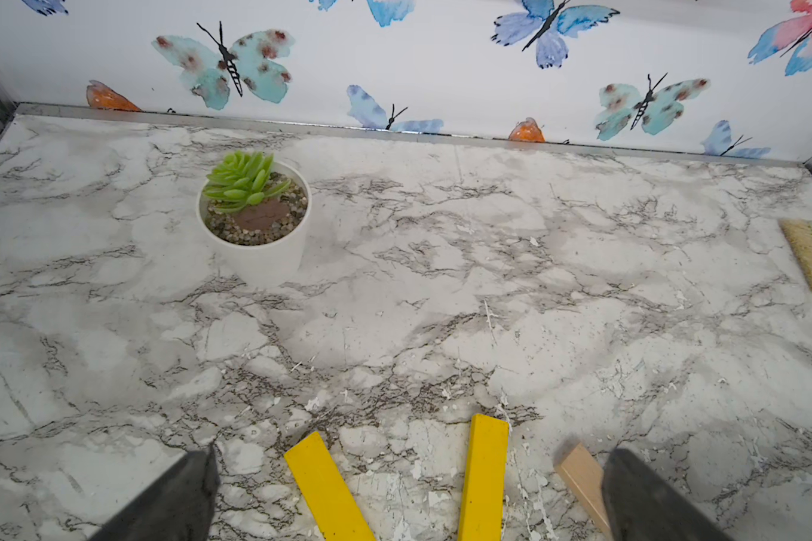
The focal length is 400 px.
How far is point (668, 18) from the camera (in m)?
0.47
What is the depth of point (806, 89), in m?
0.57
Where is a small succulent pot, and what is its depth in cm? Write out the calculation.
Pixel: (262, 252)
Edge pixels: (195, 206), (307, 231)
Span in the image = √((307 − 195)² + (231 − 206)²) = 115 px
Actual span ≈ 9.0 cm
Depth = focal length × actual span / span in the image = 400 × 9.0 / 115 = 31.3 cm
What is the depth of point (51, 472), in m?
0.29
